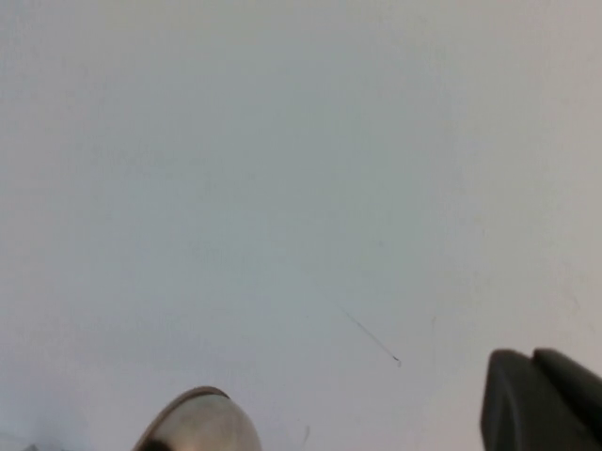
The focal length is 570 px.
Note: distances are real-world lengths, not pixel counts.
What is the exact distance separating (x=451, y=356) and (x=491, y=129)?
0.211m

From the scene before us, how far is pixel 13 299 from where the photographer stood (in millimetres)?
714

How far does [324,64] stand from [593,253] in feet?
0.889

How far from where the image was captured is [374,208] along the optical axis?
1.716 ft

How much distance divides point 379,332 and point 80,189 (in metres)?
0.355

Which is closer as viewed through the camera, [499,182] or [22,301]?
[499,182]

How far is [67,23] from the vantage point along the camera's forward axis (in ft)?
1.829

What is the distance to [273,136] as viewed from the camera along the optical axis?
53.7 centimetres

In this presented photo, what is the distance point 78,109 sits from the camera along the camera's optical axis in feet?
1.936

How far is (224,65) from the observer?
0.530 meters

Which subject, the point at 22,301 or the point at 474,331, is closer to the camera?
the point at 474,331

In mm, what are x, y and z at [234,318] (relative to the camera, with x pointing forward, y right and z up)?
(613, -70, -88)

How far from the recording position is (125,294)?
65.0 centimetres

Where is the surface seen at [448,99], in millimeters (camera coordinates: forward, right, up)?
(471, 122, 114)

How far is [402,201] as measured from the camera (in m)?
0.511

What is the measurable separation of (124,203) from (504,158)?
383mm

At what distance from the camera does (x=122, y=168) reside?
1.965ft

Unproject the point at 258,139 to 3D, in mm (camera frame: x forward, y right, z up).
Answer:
(543, -39, 94)

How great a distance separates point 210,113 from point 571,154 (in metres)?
0.319

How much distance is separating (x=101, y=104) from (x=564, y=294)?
46.9 cm
